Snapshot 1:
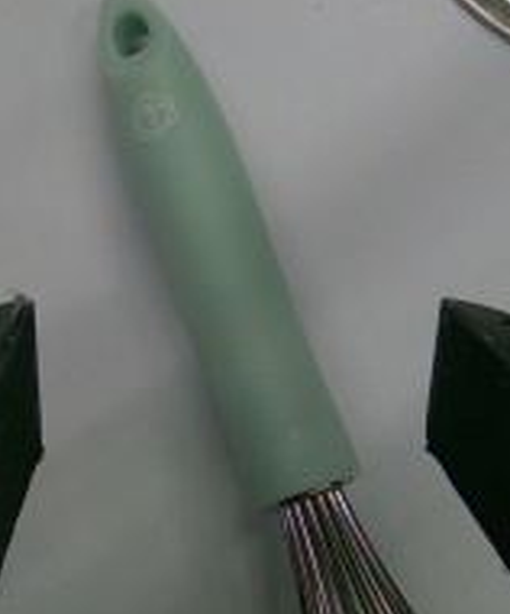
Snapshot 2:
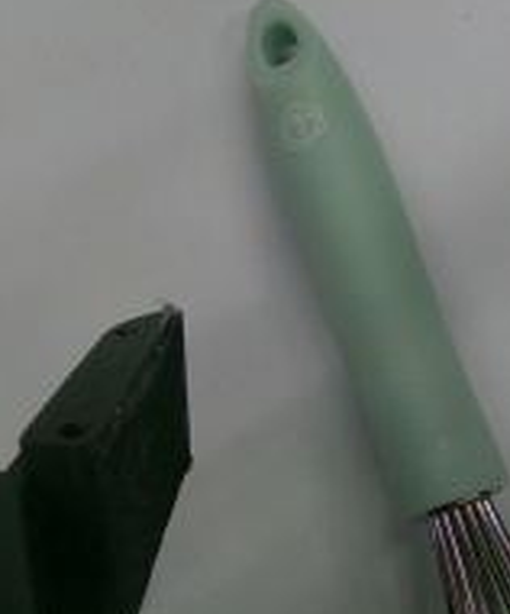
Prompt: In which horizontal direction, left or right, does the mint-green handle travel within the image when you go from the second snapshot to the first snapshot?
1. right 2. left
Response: 2. left

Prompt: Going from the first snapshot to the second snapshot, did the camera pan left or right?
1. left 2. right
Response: 1. left

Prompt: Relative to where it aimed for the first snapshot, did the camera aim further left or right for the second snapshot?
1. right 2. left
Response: 2. left

